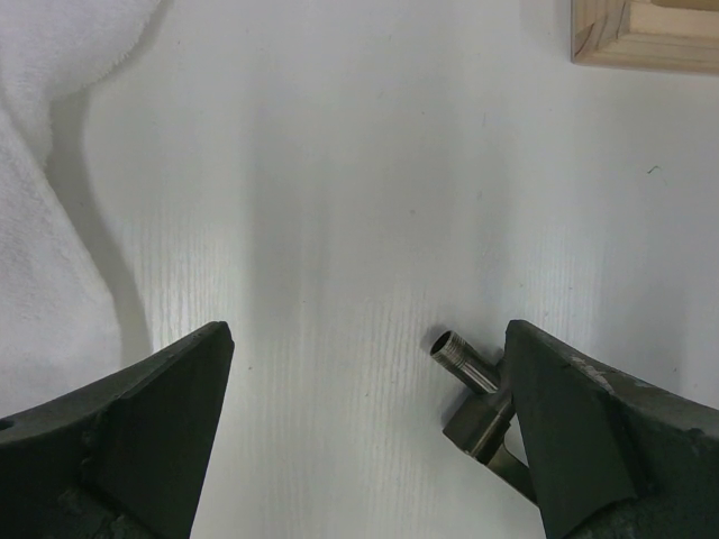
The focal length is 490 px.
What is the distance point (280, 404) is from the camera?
10.89 inches

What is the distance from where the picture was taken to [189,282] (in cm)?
26.5

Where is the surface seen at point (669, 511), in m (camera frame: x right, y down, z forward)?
(0.040, 0.031, 0.061)

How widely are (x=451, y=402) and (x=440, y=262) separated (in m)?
0.086

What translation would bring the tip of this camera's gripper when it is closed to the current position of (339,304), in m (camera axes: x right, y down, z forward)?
(-0.014, 0.001, 0.131)

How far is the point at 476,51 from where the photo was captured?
0.942ft

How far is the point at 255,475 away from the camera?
27.6 cm

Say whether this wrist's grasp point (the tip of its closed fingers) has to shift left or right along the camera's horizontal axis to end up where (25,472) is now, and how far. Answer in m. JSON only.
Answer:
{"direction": "left", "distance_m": 0.048}

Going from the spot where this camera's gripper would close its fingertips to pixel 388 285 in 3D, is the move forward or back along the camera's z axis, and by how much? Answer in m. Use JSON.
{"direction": "forward", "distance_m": 0.135}

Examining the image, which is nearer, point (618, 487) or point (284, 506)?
point (618, 487)

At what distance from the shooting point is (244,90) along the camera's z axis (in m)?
0.265

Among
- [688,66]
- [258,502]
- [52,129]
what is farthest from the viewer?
[688,66]

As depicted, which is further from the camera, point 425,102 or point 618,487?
point 425,102

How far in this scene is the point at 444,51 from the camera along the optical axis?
28.3 centimetres

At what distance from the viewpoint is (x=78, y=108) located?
25.1 centimetres

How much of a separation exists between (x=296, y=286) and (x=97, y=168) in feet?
0.393

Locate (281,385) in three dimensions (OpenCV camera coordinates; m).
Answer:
(-0.044, 0.066, 0.276)

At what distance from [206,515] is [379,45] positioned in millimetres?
283

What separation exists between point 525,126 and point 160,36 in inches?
8.38

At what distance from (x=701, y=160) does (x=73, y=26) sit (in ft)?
1.229

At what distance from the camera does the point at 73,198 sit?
0.253 meters

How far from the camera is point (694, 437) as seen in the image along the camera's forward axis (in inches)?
2.43

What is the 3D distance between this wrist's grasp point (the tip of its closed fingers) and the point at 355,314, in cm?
13.3

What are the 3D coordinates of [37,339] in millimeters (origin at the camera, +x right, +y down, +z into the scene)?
(-151, 33, 230)

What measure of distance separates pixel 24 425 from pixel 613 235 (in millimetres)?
321

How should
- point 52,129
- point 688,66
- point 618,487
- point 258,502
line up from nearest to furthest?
point 618,487 < point 52,129 < point 258,502 < point 688,66

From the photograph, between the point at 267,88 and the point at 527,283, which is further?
the point at 527,283
